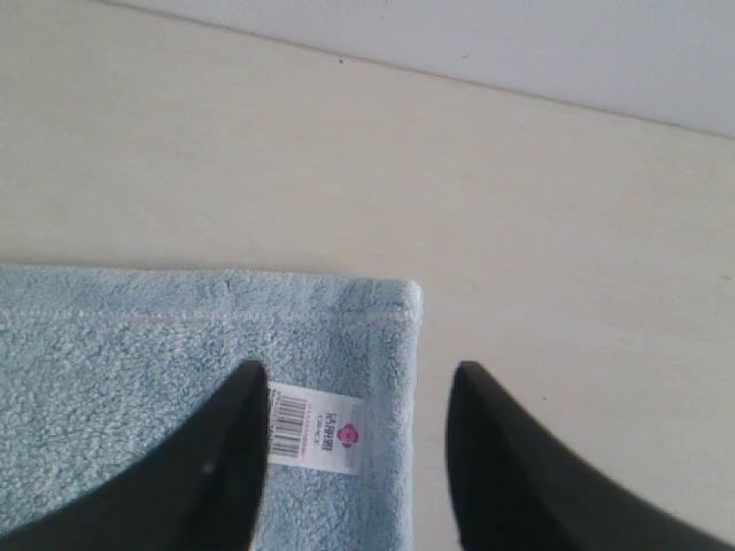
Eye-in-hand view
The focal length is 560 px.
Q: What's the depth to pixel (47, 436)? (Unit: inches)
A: Around 8.8 in.
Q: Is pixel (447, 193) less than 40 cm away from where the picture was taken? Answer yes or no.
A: Yes.
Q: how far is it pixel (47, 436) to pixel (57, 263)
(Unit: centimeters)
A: Around 7.0 cm.
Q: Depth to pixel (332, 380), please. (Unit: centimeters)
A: Around 24.4 cm.
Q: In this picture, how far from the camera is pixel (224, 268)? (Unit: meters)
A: Around 0.252 m.
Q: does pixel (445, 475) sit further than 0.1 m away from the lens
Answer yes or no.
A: Yes.
